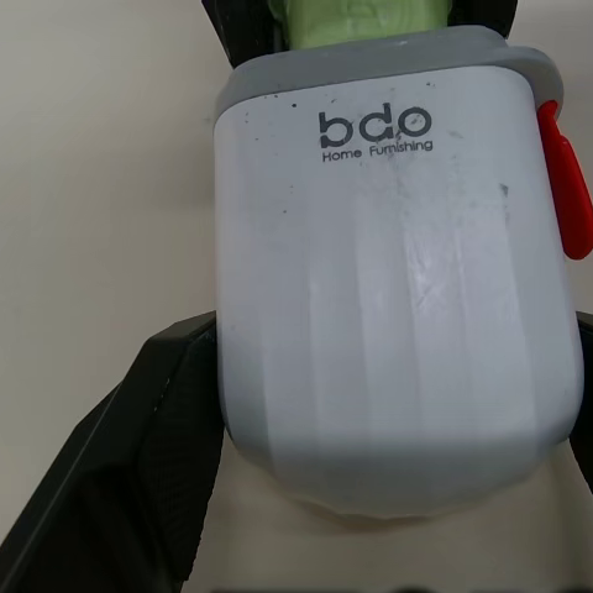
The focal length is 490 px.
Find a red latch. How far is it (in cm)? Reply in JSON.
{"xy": [567, 198], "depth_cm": 9.7}
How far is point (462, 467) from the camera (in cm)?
7.0
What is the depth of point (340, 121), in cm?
8.4
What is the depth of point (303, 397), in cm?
7.1
